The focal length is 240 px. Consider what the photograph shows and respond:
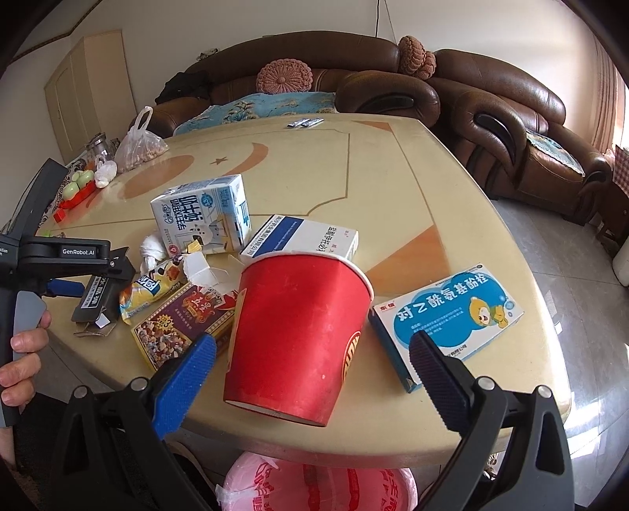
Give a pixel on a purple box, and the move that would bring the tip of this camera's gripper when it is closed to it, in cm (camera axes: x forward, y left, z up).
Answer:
[182,322], offset (2.1, 9.2, -0.3)

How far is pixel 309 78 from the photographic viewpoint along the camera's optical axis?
3.873 feet

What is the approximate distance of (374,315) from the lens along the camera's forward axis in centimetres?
15.4

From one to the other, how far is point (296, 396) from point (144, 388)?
0.061 meters

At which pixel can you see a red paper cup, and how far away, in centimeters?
(298,334), 10.7 centimeters

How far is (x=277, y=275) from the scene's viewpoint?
129 mm

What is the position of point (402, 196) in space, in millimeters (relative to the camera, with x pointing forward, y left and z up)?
(280, -115, 87)

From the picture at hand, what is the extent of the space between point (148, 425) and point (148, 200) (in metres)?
0.417

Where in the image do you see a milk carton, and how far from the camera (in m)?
[202,214], 0.194 m

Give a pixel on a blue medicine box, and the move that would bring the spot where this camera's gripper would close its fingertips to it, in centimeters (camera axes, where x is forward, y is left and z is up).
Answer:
[448,318], offset (0.8, -8.9, 0.2)

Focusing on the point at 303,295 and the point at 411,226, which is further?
the point at 411,226

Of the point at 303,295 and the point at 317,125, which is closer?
the point at 303,295

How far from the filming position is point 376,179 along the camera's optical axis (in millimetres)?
312

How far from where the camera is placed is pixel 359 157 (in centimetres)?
37.0

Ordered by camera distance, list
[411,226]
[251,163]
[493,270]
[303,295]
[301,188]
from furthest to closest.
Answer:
1. [251,163]
2. [301,188]
3. [411,226]
4. [493,270]
5. [303,295]

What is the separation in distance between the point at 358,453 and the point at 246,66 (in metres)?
1.968

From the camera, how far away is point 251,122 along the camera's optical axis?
0.638 metres

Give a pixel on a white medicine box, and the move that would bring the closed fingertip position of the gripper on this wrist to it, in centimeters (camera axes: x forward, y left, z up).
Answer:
(302, 238), offset (7.3, 0.8, 6.0)

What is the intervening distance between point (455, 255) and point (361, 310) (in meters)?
0.139

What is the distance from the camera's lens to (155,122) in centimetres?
106.6

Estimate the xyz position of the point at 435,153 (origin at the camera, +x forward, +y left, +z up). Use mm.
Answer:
(390, -242, 220)

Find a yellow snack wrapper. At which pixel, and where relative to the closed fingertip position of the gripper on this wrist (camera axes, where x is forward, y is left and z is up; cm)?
[151, 289], offset (4.7, 14.0, 1.6)

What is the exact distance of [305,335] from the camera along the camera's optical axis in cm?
10.7
